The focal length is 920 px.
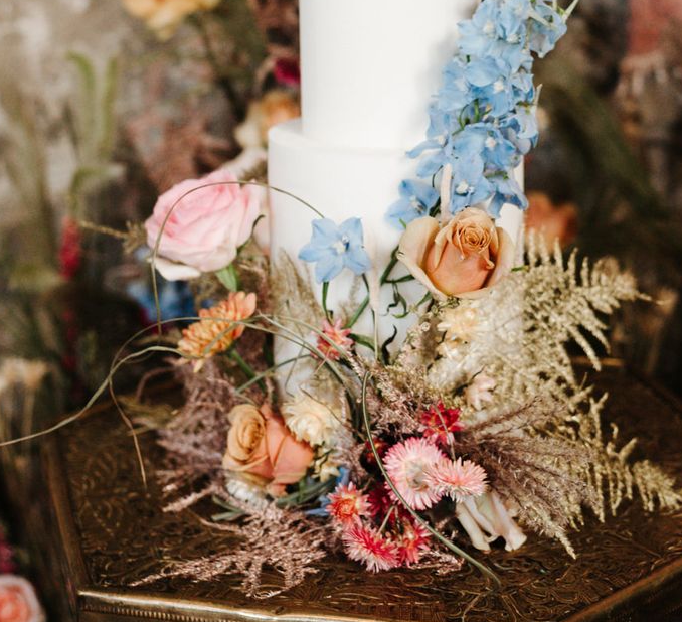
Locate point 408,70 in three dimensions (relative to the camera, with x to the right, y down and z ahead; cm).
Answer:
(6, -22, 84)

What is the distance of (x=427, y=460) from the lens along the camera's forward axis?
2.53 feet

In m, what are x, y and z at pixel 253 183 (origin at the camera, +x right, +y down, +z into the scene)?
(-0.08, -0.11, 0.83)

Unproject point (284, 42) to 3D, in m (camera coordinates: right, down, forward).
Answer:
(-0.09, -0.41, 1.42)

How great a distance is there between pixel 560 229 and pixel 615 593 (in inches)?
34.6

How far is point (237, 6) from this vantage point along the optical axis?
4.56 ft

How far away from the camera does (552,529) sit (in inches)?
29.5

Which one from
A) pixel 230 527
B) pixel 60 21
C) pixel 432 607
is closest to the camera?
pixel 432 607

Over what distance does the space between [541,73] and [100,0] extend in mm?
682

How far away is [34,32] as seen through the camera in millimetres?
1316

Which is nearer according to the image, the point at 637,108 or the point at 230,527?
the point at 230,527

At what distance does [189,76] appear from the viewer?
1.41m

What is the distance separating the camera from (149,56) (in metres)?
1.38

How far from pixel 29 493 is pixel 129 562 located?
72 centimetres

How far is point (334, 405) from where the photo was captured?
2.84 ft

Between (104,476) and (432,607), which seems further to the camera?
(104,476)

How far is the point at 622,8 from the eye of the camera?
57.4 inches

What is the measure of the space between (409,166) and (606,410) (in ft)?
1.46

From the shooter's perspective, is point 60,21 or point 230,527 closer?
point 230,527

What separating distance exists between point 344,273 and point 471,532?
0.87 feet

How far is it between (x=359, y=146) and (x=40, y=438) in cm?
78

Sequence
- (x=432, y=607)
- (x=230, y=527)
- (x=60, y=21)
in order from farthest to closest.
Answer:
1. (x=60, y=21)
2. (x=230, y=527)
3. (x=432, y=607)

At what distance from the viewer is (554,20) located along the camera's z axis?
76 cm
